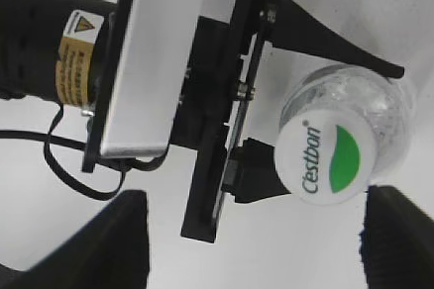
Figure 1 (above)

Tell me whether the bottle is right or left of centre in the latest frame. right
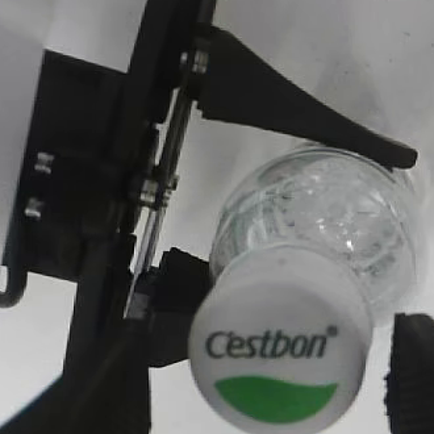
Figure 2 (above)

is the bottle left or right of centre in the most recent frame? right
